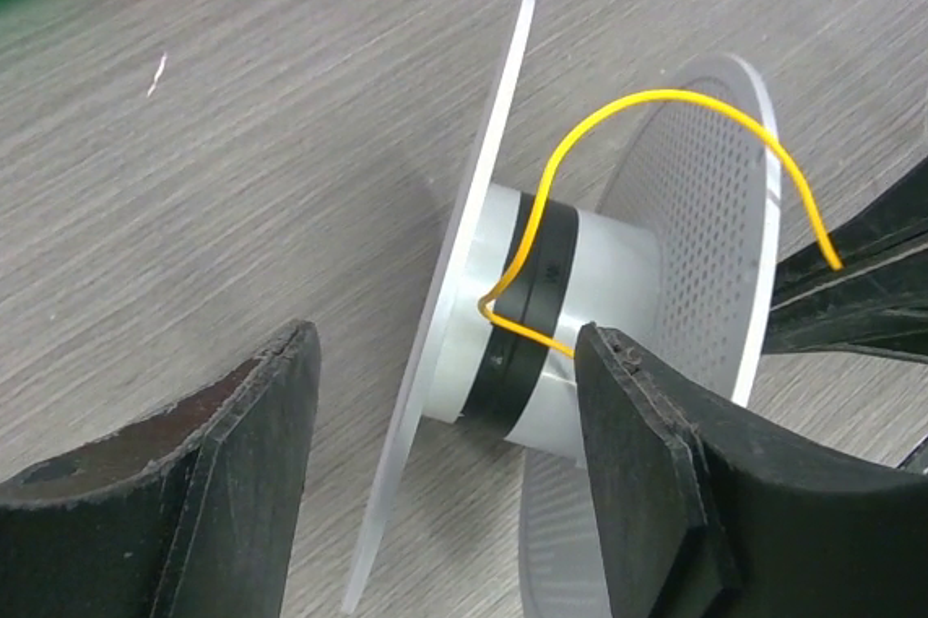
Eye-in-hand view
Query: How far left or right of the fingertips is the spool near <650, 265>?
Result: 0.053 meters to the right
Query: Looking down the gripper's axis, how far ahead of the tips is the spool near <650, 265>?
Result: 0.041 meters
